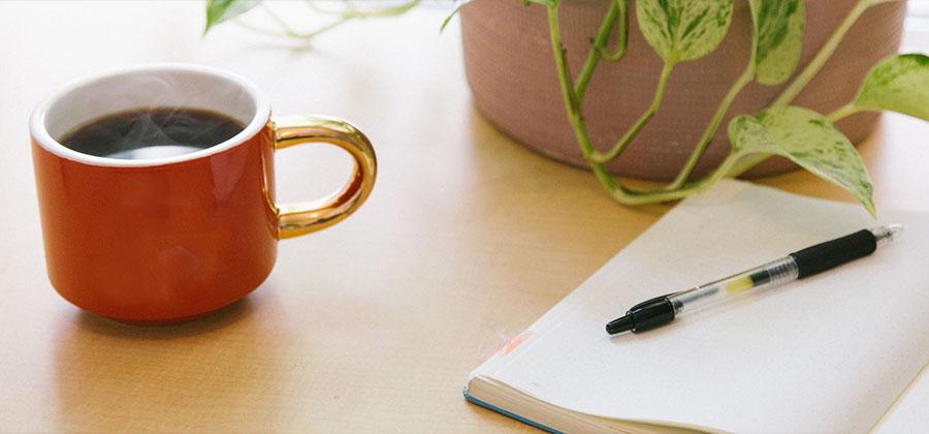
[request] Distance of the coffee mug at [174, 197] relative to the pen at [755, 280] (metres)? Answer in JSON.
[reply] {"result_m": 0.232}
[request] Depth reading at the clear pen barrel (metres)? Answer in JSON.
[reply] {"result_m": 0.702}
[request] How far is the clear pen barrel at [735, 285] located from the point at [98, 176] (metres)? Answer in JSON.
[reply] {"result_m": 0.252}
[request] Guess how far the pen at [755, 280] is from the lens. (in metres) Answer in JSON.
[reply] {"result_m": 0.704}
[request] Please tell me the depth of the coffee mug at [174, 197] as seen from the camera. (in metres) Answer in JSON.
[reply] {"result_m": 0.647}
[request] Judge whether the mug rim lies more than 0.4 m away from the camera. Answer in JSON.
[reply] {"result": true}
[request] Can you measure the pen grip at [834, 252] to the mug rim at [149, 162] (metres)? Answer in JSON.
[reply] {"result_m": 0.280}
